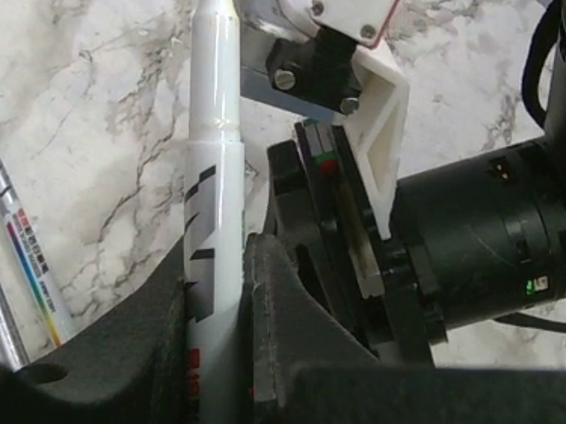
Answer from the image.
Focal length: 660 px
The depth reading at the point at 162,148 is 33 cm.
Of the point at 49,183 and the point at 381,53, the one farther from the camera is the point at 49,183.
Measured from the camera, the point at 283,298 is 11 cm away.
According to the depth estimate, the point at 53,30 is 33 cm from the camera.
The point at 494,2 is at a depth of 59 cm.
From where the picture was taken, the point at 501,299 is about 22 cm away.
